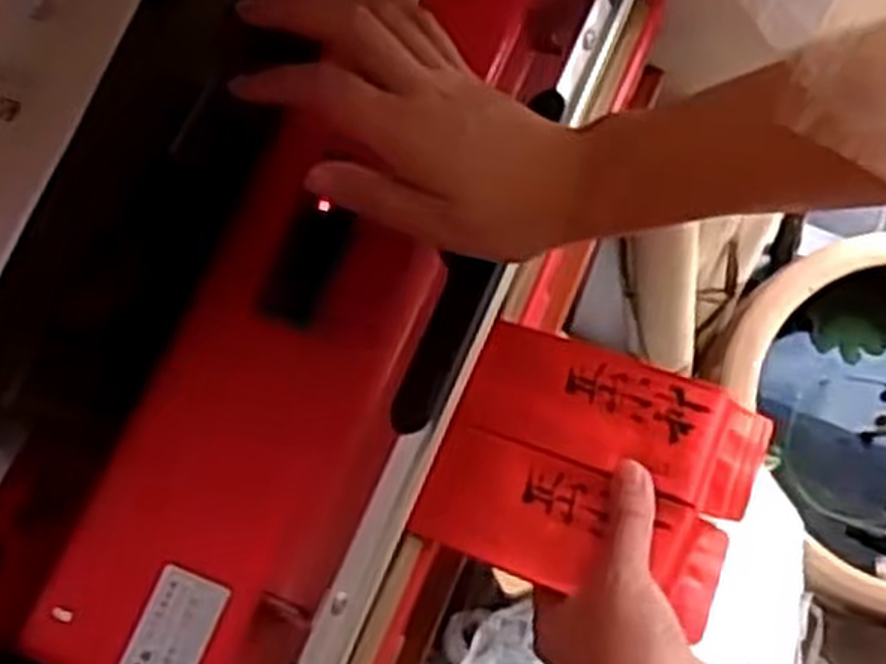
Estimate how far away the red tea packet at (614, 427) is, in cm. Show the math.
Endpoints: (477, 359), (760, 469)
Actual size ≈ 13.6 cm
Size in pixels = sqrt((760 - 477)^2 + (469 - 359)^2) = 304 px
Focal length ≈ 1140 px
Depth = focal length * actual size / size in pixels = 1140 * 13.6 / 304 = 51.0 cm
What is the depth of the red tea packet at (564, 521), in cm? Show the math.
Endpoints: (426, 480), (717, 585)
Actual size ≈ 13.6 cm
Size in pixels = sqrt((717 - 426)^2 + (585 - 480)^2) = 309 px
Depth = focal length * actual size / size in pixels = 1140 * 13.6 / 309 = 50.2 cm
